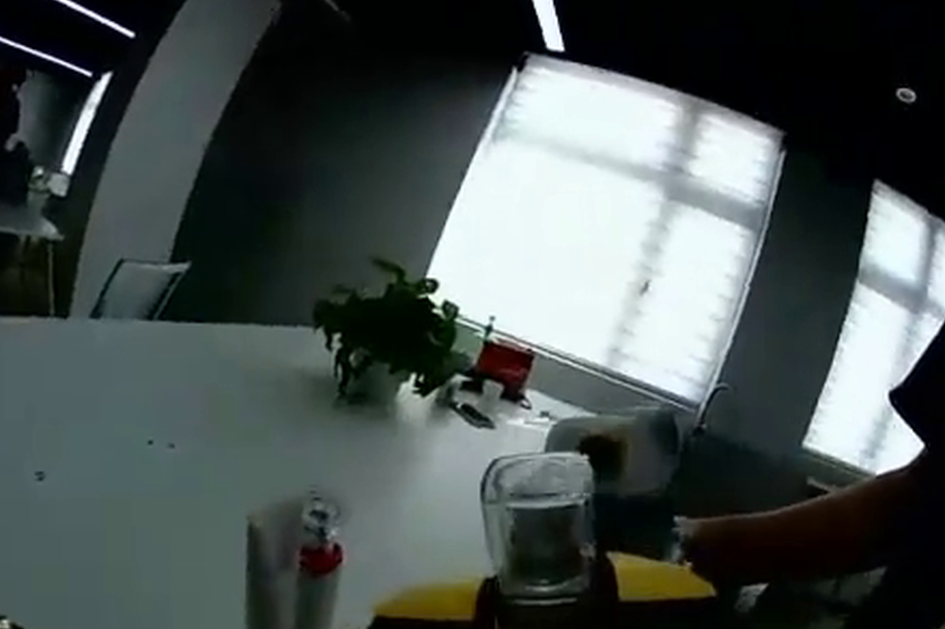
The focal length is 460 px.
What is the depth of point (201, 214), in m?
2.800
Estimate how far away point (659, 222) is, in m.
2.484
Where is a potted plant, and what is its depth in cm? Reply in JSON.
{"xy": [392, 334], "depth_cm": 103.4}
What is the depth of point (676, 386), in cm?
250.5
